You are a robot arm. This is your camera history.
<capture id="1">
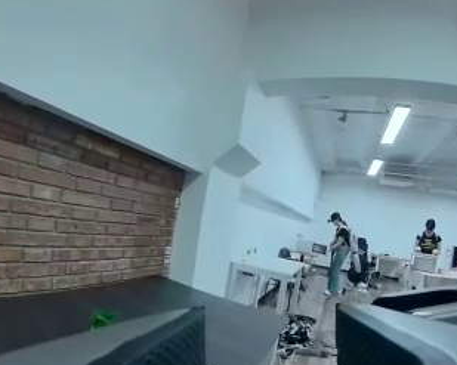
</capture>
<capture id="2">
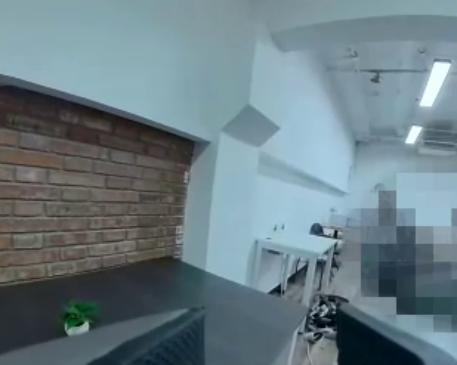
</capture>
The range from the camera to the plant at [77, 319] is 0.46 metres.
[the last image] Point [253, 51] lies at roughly 1.13 metres from the camera.
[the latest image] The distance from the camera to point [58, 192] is 0.78 metres.
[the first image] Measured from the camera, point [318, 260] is 4.11 metres away.
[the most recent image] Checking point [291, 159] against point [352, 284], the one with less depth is point [291, 159].
